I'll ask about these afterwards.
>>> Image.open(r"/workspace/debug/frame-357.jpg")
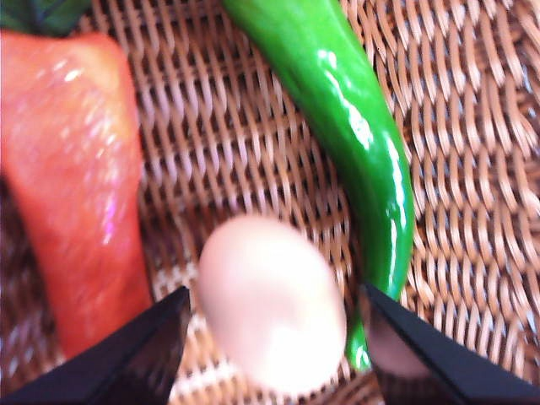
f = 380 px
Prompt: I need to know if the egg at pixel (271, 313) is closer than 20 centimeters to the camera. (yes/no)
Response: yes

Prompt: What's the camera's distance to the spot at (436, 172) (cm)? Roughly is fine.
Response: around 15 centimeters

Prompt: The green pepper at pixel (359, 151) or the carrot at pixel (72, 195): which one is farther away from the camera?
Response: the green pepper

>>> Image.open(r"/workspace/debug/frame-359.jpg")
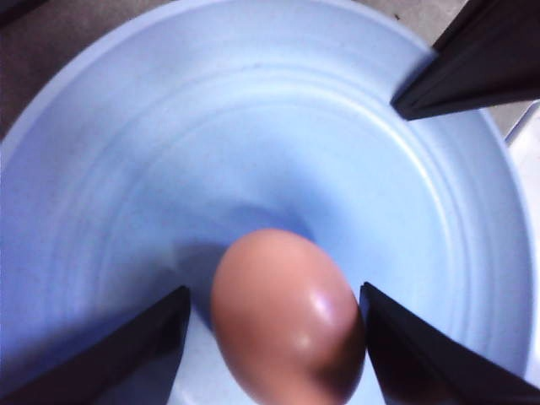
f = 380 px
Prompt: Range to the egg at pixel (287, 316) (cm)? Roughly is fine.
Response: around 10 centimeters

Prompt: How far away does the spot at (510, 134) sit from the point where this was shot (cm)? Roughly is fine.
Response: around 31 centimeters

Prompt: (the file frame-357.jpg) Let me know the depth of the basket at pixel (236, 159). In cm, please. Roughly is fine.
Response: around 15 centimeters

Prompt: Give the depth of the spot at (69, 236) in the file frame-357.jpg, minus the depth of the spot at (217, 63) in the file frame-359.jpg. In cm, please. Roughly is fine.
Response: -3 centimeters

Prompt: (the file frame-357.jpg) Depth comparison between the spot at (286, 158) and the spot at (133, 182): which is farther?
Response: the spot at (286, 158)

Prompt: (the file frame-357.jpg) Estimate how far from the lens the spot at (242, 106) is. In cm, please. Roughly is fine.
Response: around 14 centimeters

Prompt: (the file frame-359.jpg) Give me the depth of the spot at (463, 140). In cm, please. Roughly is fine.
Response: around 17 centimeters

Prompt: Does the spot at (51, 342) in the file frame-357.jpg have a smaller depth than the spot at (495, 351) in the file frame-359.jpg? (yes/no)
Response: yes

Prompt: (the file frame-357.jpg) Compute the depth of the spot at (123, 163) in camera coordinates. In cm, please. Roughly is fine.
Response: around 11 centimeters

